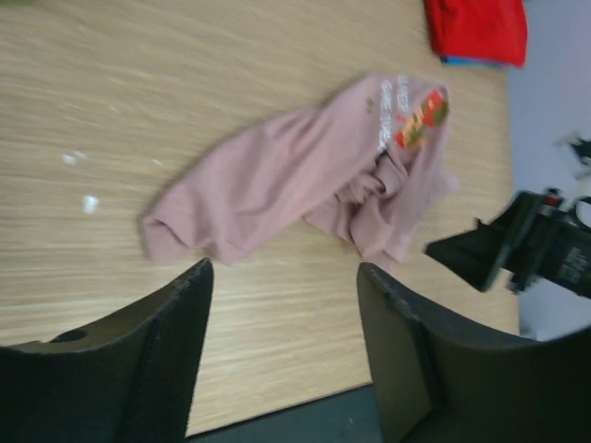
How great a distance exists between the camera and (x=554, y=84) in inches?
28.71

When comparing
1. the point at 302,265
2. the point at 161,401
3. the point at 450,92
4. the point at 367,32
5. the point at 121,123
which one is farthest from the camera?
the point at 450,92

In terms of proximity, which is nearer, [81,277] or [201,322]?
[201,322]

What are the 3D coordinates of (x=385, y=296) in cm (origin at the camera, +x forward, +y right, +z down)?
(10.6, 2.6, 2.2)

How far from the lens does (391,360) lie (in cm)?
10.0

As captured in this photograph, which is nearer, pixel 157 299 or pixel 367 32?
pixel 157 299

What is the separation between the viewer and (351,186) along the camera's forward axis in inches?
18.79

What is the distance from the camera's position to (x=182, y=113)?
1.196 feet

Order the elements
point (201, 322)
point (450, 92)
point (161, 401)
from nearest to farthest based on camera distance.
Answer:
point (161, 401) → point (201, 322) → point (450, 92)

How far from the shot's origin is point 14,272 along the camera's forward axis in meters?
0.285

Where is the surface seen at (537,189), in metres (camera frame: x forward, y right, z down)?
(0.748, 0.497, -0.065)

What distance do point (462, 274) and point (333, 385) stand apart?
8.31 inches

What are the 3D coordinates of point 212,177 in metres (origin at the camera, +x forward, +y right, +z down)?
(0.374, -0.085, -0.045)

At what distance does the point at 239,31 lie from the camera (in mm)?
404

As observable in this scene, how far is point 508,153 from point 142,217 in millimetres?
689

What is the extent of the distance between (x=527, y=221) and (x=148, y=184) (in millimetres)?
341

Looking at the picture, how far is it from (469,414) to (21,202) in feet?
1.115

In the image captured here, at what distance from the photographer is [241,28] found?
40.6 cm

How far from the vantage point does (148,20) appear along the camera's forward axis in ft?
1.152

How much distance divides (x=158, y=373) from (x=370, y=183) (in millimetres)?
425

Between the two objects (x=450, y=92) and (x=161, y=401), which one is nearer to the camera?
(x=161, y=401)

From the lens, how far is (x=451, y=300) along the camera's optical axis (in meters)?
0.591

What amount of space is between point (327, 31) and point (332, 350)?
1.336 ft
